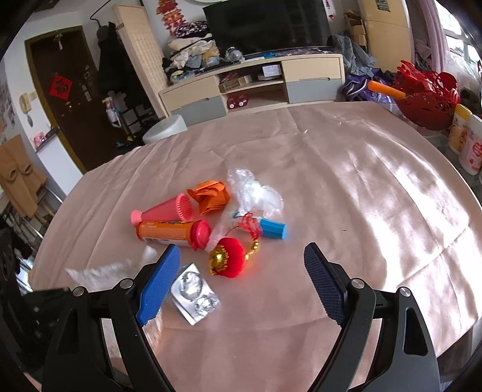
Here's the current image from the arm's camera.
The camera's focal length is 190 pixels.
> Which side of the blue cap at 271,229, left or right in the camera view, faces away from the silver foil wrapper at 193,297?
Right
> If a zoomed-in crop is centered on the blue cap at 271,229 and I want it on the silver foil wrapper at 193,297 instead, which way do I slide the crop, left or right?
Left
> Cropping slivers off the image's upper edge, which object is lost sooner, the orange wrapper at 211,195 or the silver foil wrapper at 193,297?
The orange wrapper
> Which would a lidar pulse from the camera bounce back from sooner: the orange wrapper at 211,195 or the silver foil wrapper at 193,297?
The silver foil wrapper
